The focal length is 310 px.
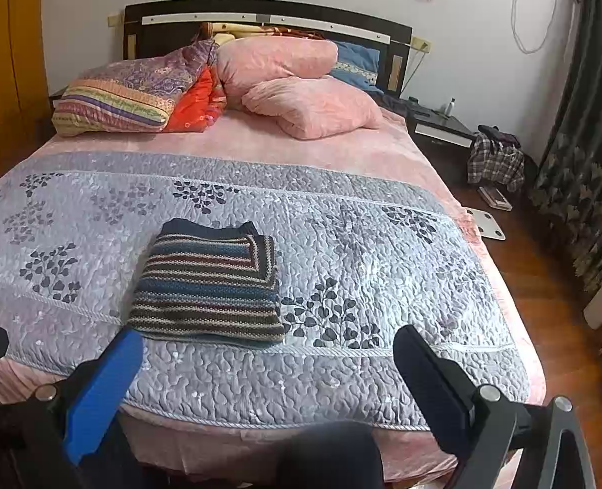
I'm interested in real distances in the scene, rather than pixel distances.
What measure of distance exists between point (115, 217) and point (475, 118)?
2.538 meters

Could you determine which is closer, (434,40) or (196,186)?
(196,186)

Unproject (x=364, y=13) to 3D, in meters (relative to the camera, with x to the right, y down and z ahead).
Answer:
(0.468, -1.515, 1.595)

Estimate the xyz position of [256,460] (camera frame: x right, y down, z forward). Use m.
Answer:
(-0.065, 0.373, 0.437)

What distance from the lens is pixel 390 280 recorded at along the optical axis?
65.0cm

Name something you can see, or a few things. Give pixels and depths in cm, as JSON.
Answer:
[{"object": "grey quilted bedspread", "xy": [392, 257], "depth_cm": 70.9}, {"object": "striped knitted sweater", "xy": [212, 287], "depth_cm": 51.8}, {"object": "white scale", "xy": [487, 224], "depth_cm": 183.5}]

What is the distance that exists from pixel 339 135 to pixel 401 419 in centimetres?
111.8

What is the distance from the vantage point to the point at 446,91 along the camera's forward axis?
1.944 meters

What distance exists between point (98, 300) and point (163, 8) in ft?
6.564

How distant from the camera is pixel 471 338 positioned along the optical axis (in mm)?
565

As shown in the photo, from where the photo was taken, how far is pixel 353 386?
1.468ft

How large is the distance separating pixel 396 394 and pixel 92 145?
1.238m

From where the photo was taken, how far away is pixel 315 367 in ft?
1.542

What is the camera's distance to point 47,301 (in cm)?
45.1

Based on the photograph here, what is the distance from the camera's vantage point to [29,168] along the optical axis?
2.579 ft

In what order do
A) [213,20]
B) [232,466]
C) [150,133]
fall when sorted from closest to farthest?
[232,466]
[150,133]
[213,20]

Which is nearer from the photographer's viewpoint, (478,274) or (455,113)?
(478,274)

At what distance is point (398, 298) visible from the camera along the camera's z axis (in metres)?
0.617
